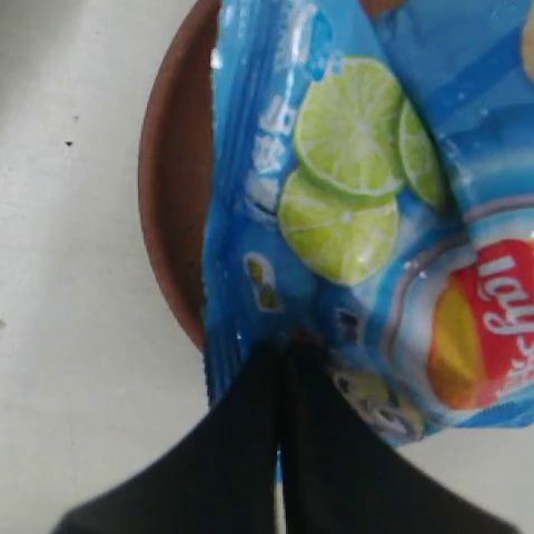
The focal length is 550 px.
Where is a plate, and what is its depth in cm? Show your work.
Position in the image: (174, 200)
Edge pixels: (169, 307), (181, 23)
Apparent span = sqrt((181 - 169)^2 + (307 - 23)^2) = 284 px
True span ≈ 7.4 cm
Distance from the camera = focal length * true span / apparent span = 550 * 7.4 / 284 = 14.3 cm
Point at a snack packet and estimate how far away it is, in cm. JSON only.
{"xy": [357, 167], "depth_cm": 9.9}
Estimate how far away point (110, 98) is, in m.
0.15
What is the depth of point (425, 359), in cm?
9.6
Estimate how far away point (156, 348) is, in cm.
16.8
